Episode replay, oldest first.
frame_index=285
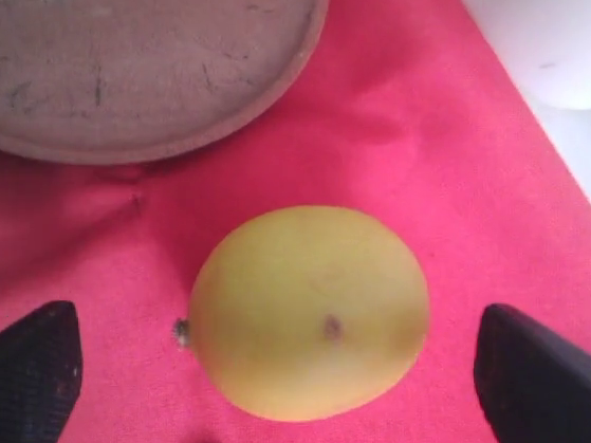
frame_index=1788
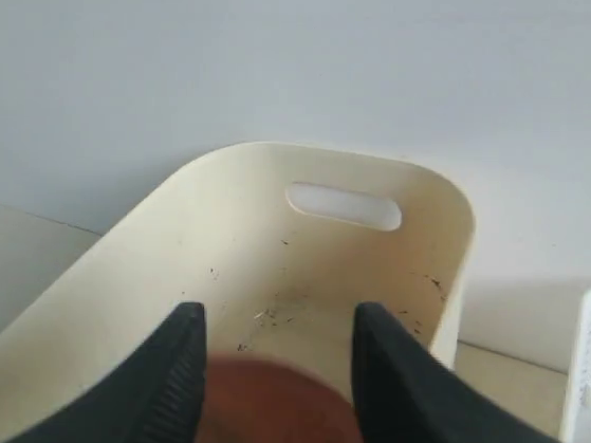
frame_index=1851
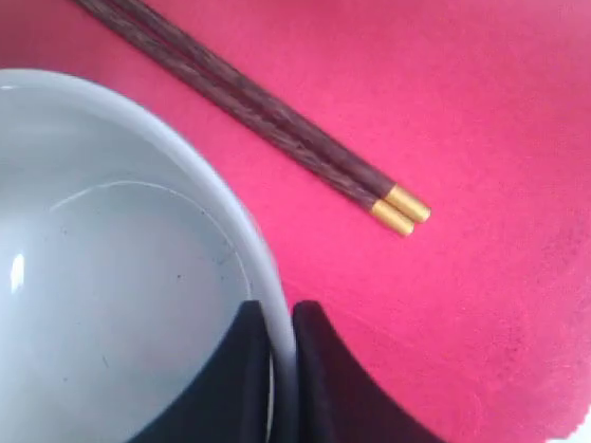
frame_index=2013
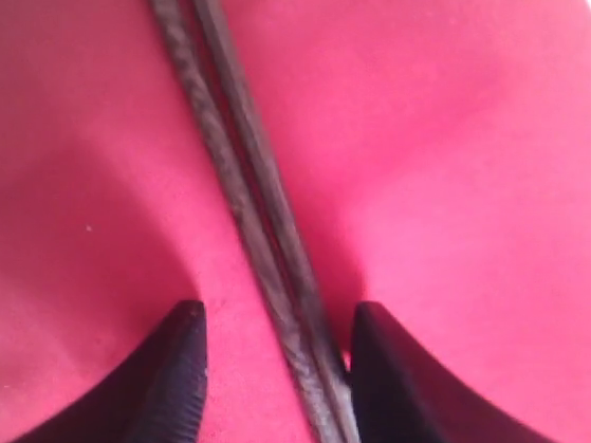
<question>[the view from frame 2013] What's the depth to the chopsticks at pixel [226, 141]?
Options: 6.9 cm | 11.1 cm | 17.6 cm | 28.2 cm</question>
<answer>11.1 cm</answer>
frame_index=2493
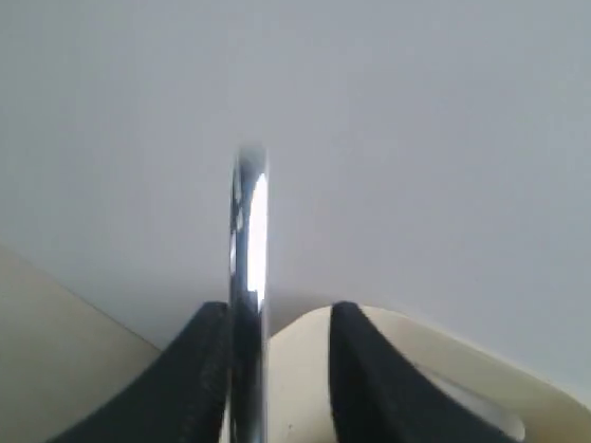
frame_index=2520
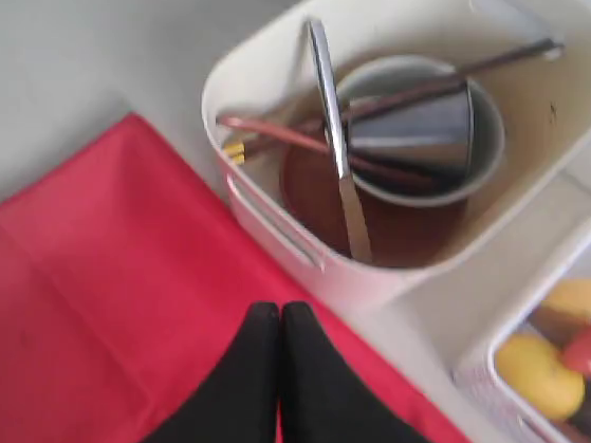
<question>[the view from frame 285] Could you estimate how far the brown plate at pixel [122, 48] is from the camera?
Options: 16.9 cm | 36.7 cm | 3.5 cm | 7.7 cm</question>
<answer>16.9 cm</answer>
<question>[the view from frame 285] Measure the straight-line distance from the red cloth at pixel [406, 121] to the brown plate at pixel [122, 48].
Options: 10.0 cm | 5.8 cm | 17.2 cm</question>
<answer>10.0 cm</answer>
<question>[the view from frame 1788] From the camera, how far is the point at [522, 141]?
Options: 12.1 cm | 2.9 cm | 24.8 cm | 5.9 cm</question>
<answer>24.8 cm</answer>
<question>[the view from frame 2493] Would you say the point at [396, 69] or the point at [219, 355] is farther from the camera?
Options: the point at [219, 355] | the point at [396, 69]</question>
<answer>the point at [396, 69]</answer>
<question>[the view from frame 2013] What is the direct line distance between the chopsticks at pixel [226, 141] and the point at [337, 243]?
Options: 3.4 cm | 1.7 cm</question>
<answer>3.4 cm</answer>
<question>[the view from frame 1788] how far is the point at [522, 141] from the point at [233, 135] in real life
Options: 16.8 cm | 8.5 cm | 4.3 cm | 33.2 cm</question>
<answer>16.8 cm</answer>
